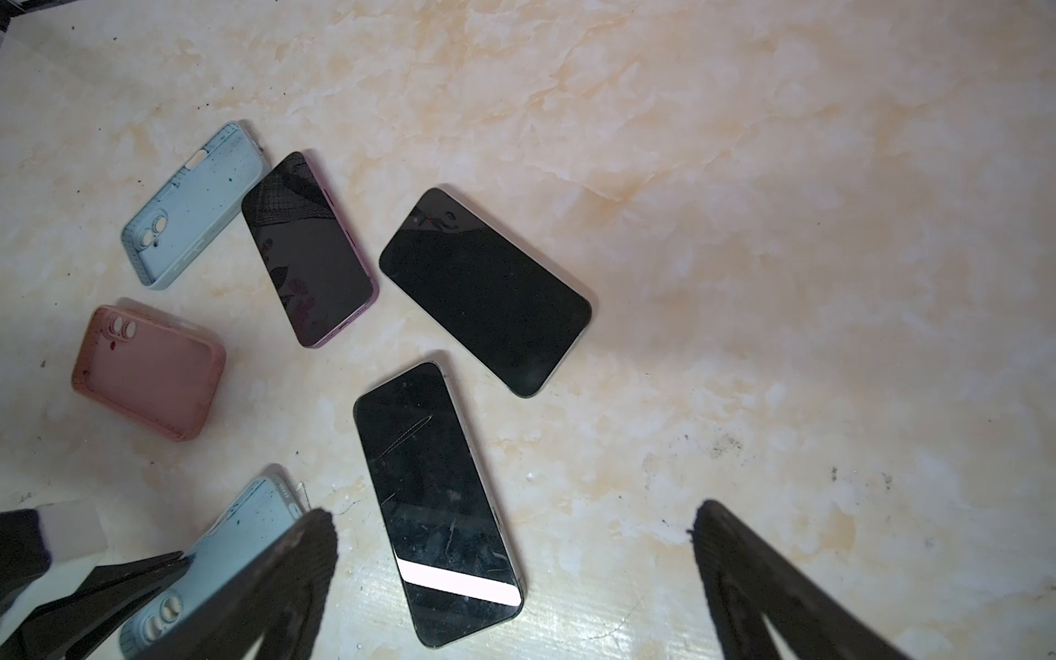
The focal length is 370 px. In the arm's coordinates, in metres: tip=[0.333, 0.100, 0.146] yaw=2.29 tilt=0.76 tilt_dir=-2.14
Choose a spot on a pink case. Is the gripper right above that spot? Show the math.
Pink case: at (149, 372)
Spot straight below the gripper: (566, 461)
Offset right in the picture ≈ -0.348 m
Offset up in the picture ≈ 0.058 m
Picture right, in the arm's axes = (cos(yaw), sin(yaw)) = (cos(2.29), sin(2.29)) = (-0.659, 0.752)
Picture up, in the arm's axes = (-sin(yaw), cos(yaw)) = (-0.752, -0.659)
Move = offset right × picture right + offset up × picture up = -0.348 × (-0.659, 0.752) + 0.058 × (-0.752, -0.659) = (0.186, -0.300) m
Goal = tip + move = (0.333, 0.100) + (0.186, -0.300) = (0.519, -0.200) m
Length of the move = √(0.186² + (-0.300)²) = 0.353 m
Lined up (within 0.02 m)? 0.353 ≥ 0.02, so no
